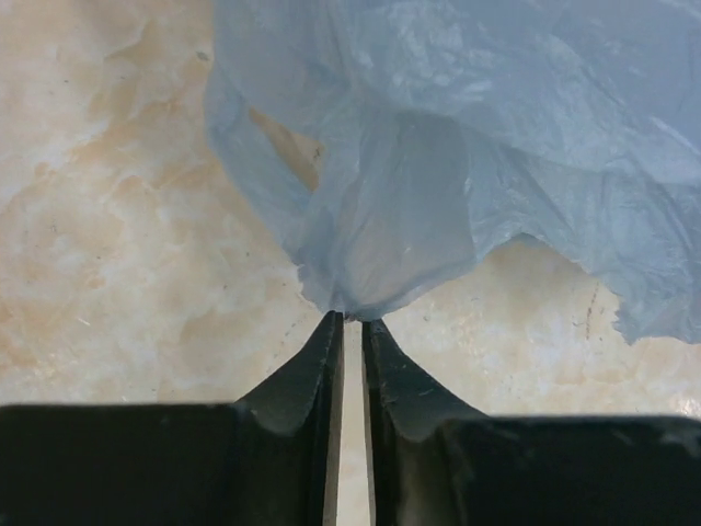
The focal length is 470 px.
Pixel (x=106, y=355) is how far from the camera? Maybe 21.2 centimetres.
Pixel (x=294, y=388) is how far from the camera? Maybe 8.8 centimetres.
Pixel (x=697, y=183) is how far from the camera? Maybe 16.6 centimetres.
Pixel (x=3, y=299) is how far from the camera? Maybe 20.3 centimetres.
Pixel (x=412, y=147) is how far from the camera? Maybe 17.1 centimetres.
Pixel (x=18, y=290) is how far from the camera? Maybe 20.4 centimetres.
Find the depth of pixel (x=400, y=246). That's 16.9 centimetres.
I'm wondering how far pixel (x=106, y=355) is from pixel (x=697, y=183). It's about 24.7 centimetres.
